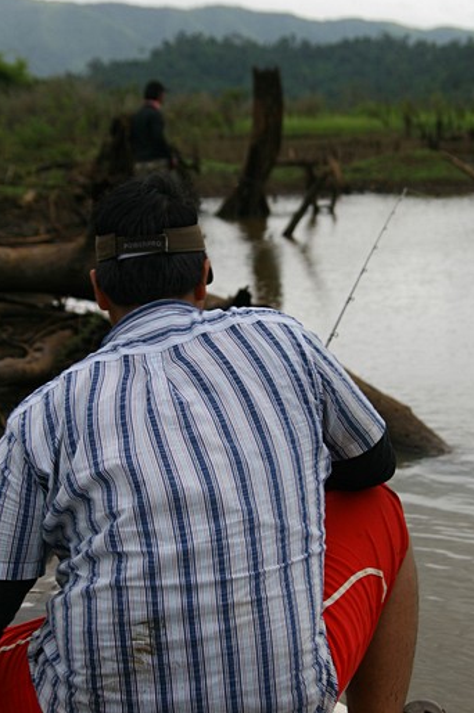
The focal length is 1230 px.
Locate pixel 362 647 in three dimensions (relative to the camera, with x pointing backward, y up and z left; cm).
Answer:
(-201, -48, -21)

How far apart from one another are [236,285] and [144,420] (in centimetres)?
1019

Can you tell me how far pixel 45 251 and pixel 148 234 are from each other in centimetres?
495

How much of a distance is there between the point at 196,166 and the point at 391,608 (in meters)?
14.8

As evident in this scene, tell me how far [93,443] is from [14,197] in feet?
44.5

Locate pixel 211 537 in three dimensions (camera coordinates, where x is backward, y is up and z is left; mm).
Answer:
(-1652, -246, 35)

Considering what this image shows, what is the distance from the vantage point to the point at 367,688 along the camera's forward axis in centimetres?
211

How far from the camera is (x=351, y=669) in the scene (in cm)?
197

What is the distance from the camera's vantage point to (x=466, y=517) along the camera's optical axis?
5118 millimetres

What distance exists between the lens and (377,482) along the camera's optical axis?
203 cm

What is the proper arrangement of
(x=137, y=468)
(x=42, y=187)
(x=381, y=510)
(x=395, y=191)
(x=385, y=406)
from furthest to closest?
(x=395, y=191) → (x=42, y=187) → (x=385, y=406) → (x=381, y=510) → (x=137, y=468)

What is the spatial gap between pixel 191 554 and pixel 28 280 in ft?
17.2

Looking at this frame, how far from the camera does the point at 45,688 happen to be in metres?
1.79

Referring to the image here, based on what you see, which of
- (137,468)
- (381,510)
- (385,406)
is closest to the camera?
(137,468)

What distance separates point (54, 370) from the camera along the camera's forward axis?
588 centimetres

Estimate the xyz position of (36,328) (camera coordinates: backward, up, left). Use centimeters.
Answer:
(-664, 15, 108)

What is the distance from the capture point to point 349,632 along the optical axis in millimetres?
1945

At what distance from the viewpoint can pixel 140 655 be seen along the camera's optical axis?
1663 mm

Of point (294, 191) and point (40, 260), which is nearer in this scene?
point (40, 260)

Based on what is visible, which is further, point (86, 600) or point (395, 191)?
point (395, 191)

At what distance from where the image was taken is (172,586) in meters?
1.65

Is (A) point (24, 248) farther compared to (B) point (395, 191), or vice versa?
(B) point (395, 191)

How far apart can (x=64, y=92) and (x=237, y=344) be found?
31088 millimetres
